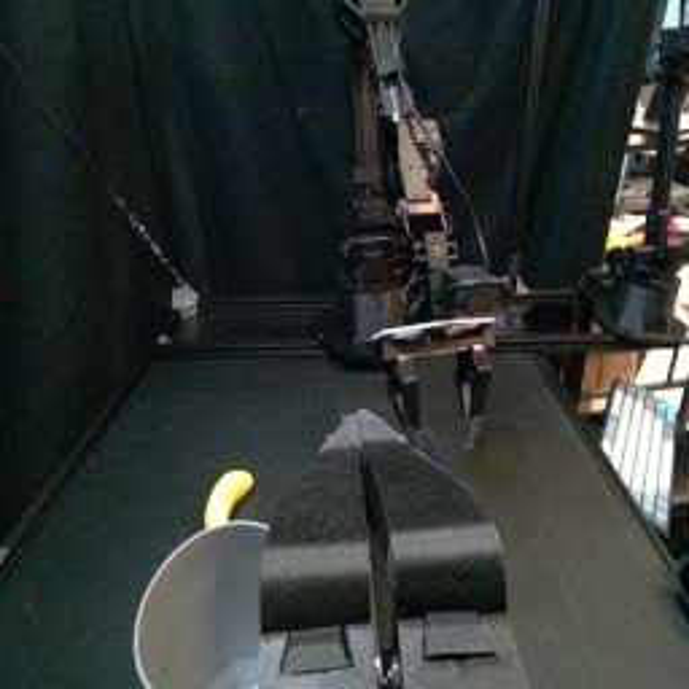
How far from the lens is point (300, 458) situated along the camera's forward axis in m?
0.642
